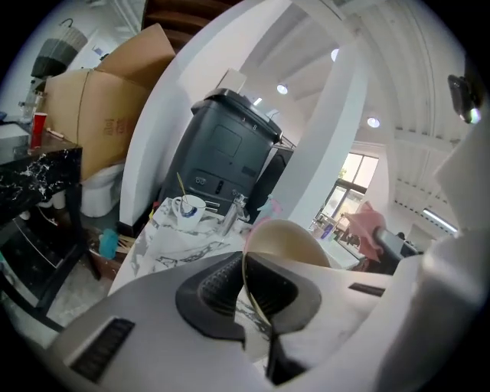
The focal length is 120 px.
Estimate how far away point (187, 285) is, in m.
0.05
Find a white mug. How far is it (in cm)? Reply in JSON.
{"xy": [187, 207], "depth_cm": 29.8}
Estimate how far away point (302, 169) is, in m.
0.58
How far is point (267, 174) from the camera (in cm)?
99.3
